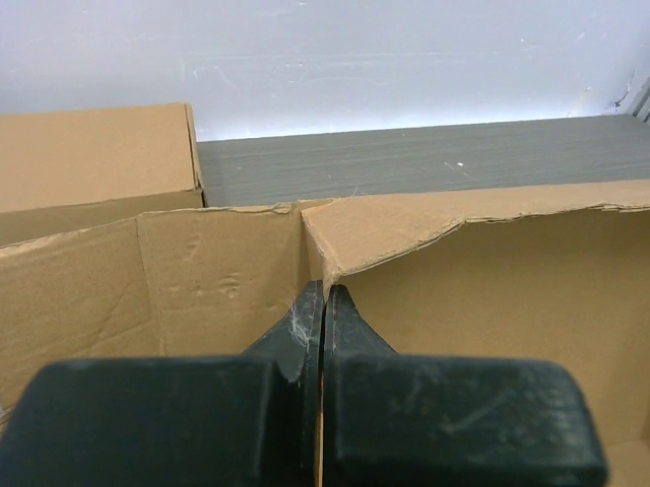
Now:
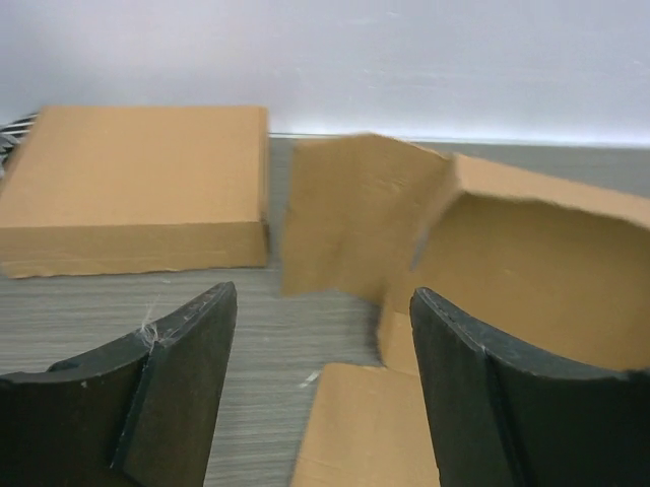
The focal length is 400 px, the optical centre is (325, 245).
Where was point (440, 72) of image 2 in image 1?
[356, 61]
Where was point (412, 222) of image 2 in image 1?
moved
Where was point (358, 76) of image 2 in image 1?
[278, 71]
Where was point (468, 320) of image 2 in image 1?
on the gripper
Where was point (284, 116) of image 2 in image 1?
[208, 120]
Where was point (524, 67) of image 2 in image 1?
[430, 51]
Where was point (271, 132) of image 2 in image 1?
[197, 135]
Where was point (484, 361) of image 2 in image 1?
on the gripper
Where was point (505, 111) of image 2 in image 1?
[422, 97]
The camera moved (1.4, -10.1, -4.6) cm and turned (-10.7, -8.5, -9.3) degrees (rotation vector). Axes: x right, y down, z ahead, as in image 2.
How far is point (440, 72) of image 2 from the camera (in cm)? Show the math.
Same point in image 1: (356, 61)
Lens distortion: small
Without the rotation = (356, 61) rotated by (10.7, 8.5, 9.3) degrees = (465, -33)
Disparity in y = -33 − 72 = -105 px
Pixels from centre = -33 − 245 = -278 px
Depth = (focal length × move down − pixels from centre × move ahead) / disparity = (400 × (-10.1) − (-278) × (-4.6)) / (-105) = (-4040 − 1278.8) / (-105) = -5318.8 / (-105) = 50.7 cm
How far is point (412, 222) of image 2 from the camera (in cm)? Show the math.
Same point in image 1: it moved, so can't triangulate
Estimated depth ≈ 31.8 cm
